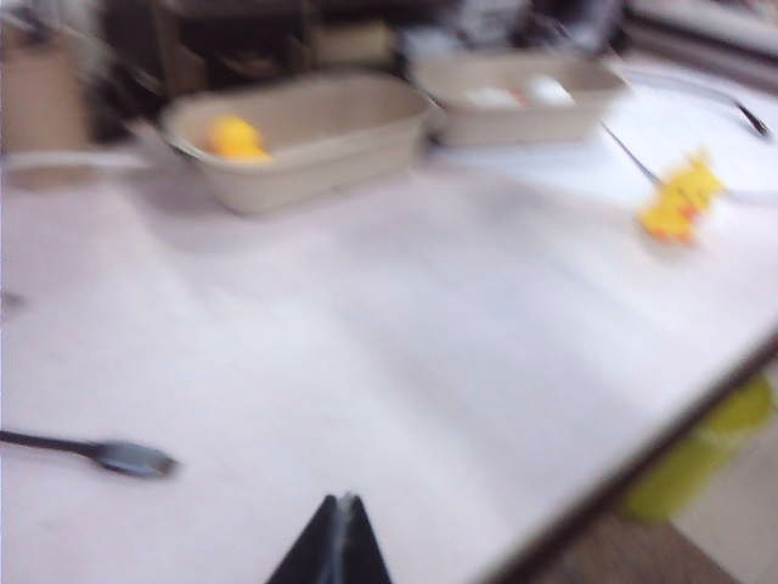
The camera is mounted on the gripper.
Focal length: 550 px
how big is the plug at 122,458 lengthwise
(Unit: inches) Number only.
1.2
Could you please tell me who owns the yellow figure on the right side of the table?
I'm sorry, but the photo can't show who owns the yellow figure.
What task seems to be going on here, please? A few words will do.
Picking or sorting tabletop objects
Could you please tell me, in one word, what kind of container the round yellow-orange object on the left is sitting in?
Tray
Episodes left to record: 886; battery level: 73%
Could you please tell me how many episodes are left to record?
There are 886 episodes left to record.
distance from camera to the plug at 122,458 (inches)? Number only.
8.6
